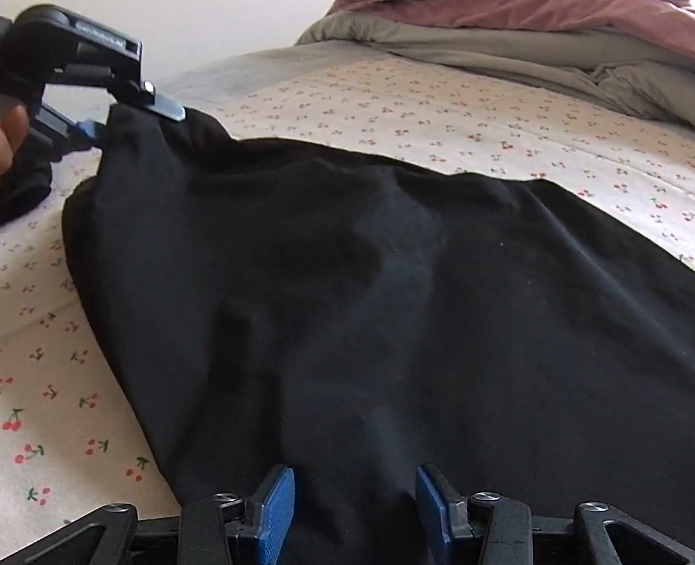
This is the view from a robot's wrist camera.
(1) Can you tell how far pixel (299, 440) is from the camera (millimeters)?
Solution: 150 mm
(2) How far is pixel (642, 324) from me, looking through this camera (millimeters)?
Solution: 210 mm
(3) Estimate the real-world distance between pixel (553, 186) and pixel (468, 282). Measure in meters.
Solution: 0.128 m
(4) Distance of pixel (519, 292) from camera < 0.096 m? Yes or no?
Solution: No
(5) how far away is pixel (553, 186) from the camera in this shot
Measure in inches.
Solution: 12.4 in
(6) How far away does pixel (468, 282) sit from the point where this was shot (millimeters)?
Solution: 239 mm
